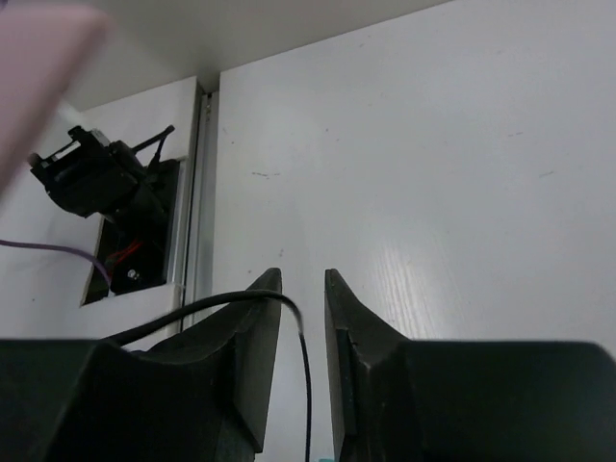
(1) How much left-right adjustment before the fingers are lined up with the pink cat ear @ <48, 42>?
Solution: Probably 0.035 m to the left.
